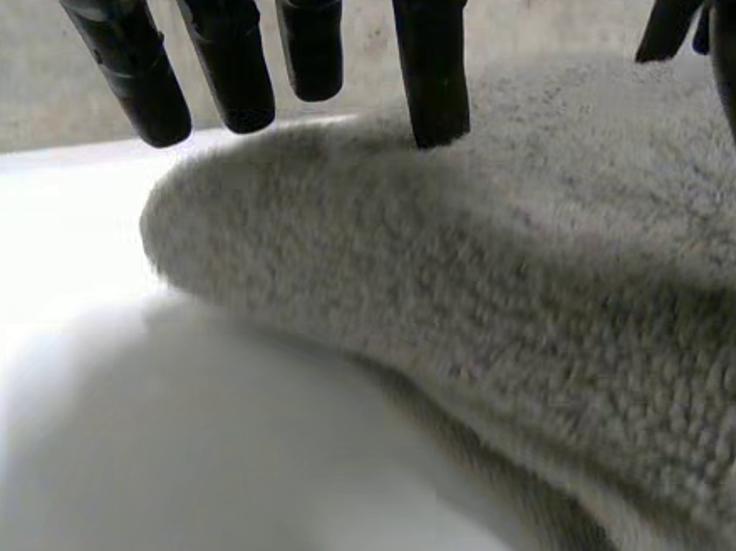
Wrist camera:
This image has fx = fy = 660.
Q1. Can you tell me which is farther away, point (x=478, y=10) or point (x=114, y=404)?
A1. point (x=478, y=10)

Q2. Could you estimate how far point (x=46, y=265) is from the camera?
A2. 37.6 cm

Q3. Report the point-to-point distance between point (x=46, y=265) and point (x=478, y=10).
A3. 54.7 cm

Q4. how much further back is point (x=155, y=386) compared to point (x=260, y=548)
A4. 7.6 cm

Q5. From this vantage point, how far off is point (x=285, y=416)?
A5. 26.0 cm

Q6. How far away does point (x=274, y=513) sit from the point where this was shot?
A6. 21.8 cm

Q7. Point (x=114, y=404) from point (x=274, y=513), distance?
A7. 9.2 cm

